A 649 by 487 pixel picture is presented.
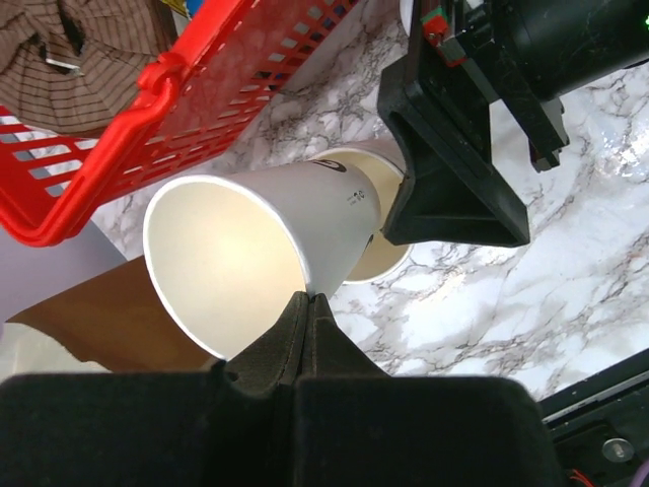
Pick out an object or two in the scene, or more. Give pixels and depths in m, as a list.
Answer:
- single cream-white paper cup (255, 244): 0.204 m

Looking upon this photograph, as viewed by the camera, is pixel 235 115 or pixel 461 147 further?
pixel 235 115

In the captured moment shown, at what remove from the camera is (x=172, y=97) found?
0.633 ft

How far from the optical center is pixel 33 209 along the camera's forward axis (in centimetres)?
25.4

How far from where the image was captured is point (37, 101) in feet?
0.76

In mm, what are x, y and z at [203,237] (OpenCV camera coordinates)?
(-59, -5, 191)

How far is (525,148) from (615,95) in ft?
0.26

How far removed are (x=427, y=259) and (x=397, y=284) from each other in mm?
45

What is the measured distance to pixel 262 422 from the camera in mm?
49

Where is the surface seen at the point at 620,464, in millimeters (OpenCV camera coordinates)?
(323, 238, 434)

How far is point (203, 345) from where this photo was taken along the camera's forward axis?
7.14 inches

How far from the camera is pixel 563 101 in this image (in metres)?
0.35

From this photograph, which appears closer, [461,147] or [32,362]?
[461,147]

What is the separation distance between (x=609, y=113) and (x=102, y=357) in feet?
1.44

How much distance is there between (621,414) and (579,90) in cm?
33.9

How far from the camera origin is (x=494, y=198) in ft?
0.51

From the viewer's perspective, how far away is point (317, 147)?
1.396ft

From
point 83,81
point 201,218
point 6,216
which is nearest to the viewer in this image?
point 201,218
